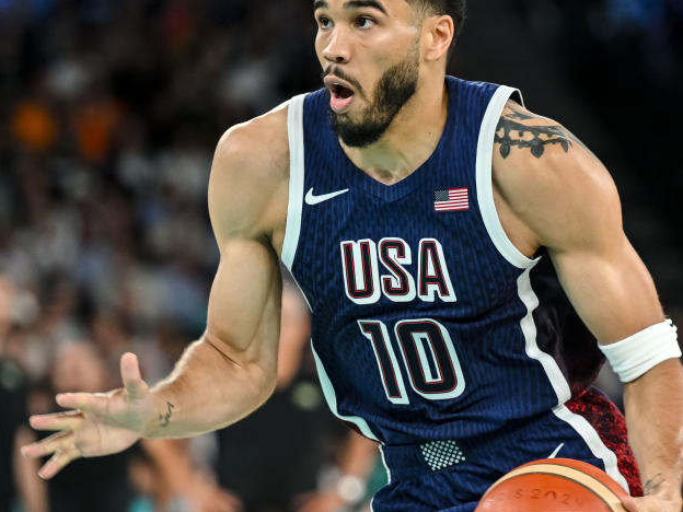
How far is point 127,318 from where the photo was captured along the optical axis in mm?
13138

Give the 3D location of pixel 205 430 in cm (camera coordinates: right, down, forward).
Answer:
(-40, 52, 438)

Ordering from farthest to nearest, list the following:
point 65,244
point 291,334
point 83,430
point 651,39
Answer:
1. point 651,39
2. point 65,244
3. point 291,334
4. point 83,430

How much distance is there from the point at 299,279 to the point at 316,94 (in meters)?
0.57

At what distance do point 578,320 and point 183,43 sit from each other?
1216cm

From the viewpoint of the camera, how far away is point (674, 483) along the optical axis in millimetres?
3752

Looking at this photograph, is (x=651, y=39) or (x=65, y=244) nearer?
(x=65, y=244)

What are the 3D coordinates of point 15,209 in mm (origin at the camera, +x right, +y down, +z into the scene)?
(-3023, -432, 13740)

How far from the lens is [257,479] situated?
8684mm

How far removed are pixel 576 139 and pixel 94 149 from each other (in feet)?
36.9

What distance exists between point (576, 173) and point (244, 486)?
5.08 metres

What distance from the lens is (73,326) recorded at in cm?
1290

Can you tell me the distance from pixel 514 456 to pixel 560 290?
0.49m

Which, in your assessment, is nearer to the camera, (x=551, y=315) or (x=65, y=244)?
(x=551, y=315)

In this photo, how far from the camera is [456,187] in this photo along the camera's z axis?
4.15 m

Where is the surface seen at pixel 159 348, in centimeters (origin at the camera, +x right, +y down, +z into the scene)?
(-162, 82, 1315)

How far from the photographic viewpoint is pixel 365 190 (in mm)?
4232

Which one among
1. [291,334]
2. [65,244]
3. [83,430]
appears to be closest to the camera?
[83,430]

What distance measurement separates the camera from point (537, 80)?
18437 mm

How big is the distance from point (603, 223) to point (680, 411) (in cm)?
54

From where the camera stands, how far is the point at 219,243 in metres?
4.50

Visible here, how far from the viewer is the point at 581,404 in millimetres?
4274

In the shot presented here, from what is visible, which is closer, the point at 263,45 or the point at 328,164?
the point at 328,164
